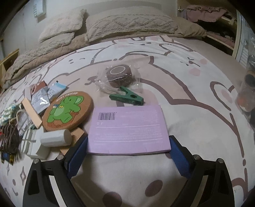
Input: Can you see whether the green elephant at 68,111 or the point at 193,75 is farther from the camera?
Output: the point at 193,75
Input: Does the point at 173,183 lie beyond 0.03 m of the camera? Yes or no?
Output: yes
